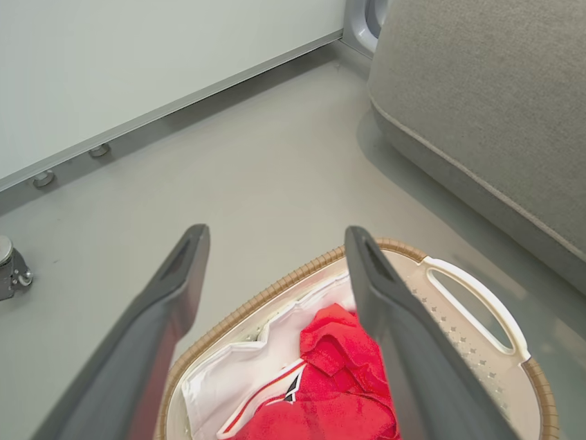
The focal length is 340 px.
**Question:** Compute the depth of the red clothing at <339, 408> in camera coordinates.
**Answer:** 12.0 inches, roughly.

**Question:** Depth reading at pixel <276, 250>?
**Answer:** I'd estimate 20.1 inches.

**Question:** Kindly provide the distance between the red clothing at <339, 408> and the basket at <541, 402>.
**Answer:** My estimate is 6.4 inches.

